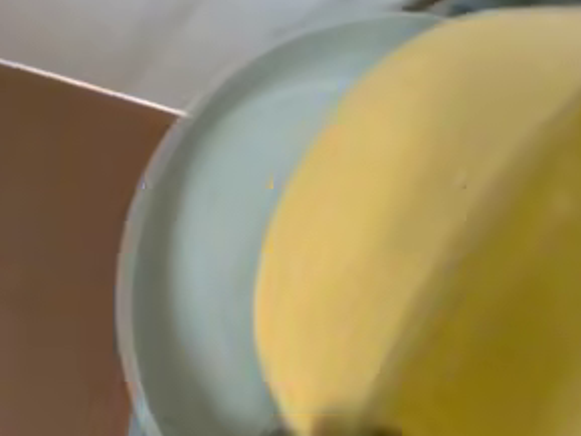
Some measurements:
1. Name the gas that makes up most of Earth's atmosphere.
Nitrogen
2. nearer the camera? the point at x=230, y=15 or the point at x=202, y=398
point at x=202, y=398
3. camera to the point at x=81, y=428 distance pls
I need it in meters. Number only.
0.716
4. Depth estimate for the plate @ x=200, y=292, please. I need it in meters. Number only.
0.213
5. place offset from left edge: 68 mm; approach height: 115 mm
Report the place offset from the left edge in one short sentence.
The place offset from the left edge is 68 mm.
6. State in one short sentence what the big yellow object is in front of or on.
The big yellow object is over a pale grey-green plate.
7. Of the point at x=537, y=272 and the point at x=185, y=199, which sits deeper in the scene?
point at x=185, y=199
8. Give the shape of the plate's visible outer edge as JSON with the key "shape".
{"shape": "curved"}
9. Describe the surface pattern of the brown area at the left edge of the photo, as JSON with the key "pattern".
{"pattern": "plain"}
